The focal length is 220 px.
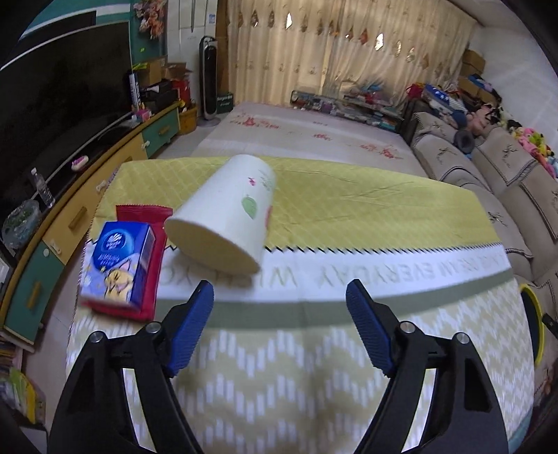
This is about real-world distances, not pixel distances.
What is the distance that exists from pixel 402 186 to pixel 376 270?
0.120 metres

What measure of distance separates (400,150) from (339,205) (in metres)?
1.905

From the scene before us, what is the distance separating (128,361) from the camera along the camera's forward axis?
52 millimetres

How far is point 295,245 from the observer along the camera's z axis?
0.171 m

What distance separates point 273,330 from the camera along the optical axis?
12.8 cm

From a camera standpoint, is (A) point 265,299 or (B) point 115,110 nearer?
(A) point 265,299

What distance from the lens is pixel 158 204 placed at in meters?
0.172

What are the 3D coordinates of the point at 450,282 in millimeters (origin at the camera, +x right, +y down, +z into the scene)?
(177, 54, 162)

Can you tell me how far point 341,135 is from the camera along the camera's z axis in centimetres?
161.2

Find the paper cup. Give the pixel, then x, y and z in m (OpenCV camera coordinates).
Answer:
(224,216), at (-0.028, -0.007, 0.111)

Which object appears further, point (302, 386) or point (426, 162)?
point (426, 162)

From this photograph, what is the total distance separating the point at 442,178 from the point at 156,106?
7.273 ft

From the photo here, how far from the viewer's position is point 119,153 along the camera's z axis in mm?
1012

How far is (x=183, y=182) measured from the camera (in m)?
0.187

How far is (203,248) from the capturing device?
0.124 metres

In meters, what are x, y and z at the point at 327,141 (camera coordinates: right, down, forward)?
(0.374, -0.660, 1.479)

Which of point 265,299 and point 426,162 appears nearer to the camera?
point 265,299

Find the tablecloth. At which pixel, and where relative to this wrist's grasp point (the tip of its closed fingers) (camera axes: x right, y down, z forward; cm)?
(348, 224), offset (6.5, -4.1, 5.7)

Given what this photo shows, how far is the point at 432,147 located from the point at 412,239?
1.755 meters
